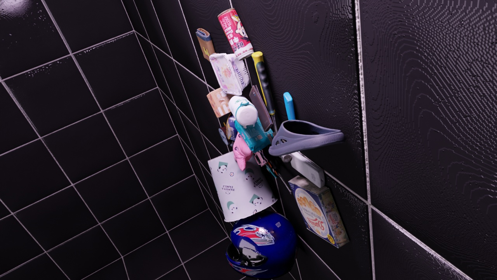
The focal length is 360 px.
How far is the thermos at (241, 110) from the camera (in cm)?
105.5
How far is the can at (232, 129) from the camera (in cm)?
135.9
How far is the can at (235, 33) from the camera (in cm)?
98.9
